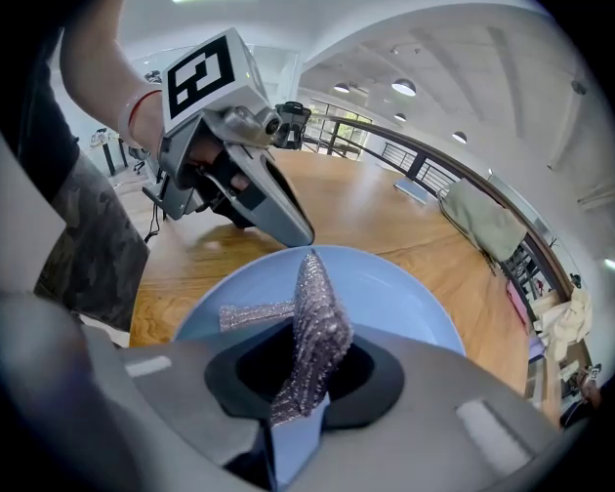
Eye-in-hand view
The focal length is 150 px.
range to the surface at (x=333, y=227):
9 in
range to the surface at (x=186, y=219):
7 in
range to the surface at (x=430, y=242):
11 in
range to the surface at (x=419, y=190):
22 in
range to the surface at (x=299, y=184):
12 in
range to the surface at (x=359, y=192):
14 in
